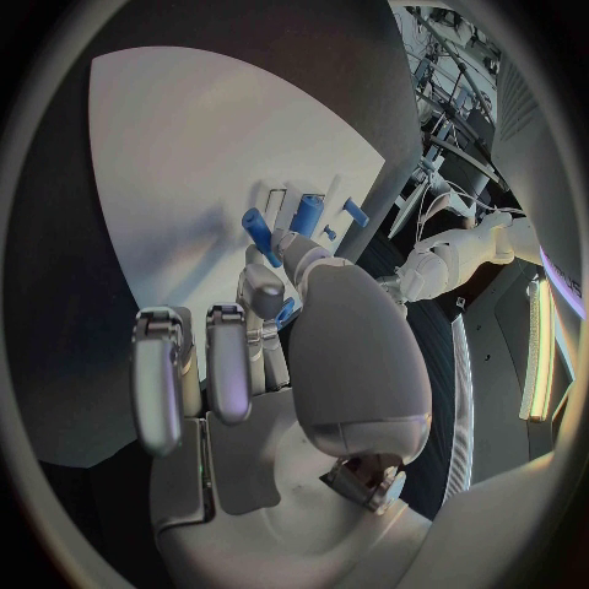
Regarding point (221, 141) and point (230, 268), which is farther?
point (230, 268)

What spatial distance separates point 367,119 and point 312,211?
138 millimetres

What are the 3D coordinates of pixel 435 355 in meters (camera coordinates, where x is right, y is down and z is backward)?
(1.671, 0.572, -1.417)

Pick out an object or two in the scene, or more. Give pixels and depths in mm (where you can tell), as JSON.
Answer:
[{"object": "blue block", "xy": [307, 215], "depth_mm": 152}, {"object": "slim blue bar", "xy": [260, 232]}]

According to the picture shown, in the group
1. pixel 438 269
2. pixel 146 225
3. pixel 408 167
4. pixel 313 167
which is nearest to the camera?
pixel 146 225

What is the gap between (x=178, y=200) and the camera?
0.281ft

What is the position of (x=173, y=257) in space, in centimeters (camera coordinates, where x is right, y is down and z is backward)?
(-8.9, -2.2, -10.7)

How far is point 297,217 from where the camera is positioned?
0.510ft

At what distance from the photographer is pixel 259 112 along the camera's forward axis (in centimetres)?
8.4

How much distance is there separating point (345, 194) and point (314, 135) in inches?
4.87

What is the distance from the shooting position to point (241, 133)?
0.283 feet

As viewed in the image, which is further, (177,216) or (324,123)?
(324,123)

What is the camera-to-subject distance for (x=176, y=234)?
0.10 m

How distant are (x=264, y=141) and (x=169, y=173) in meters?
0.07

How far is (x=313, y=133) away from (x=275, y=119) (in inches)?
1.81

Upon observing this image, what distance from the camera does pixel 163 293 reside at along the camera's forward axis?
0.389 feet

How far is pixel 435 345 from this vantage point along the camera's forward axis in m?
1.50

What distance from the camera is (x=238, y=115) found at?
77 millimetres
